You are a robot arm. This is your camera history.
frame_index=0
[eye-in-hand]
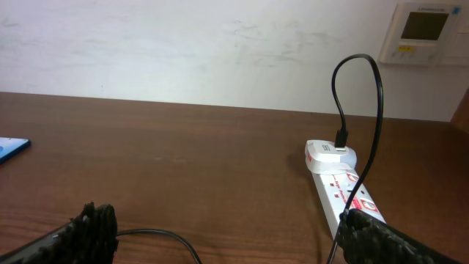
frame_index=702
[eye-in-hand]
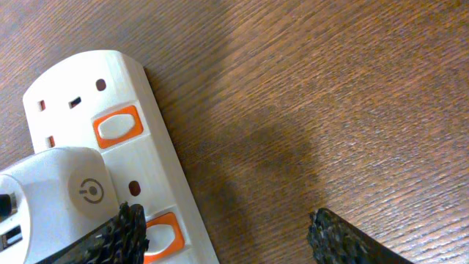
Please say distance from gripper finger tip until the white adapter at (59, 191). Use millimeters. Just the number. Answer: 62
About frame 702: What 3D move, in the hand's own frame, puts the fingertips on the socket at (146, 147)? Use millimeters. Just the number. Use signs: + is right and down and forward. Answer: [-40, -19, 25]
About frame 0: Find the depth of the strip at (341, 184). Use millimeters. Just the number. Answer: 340
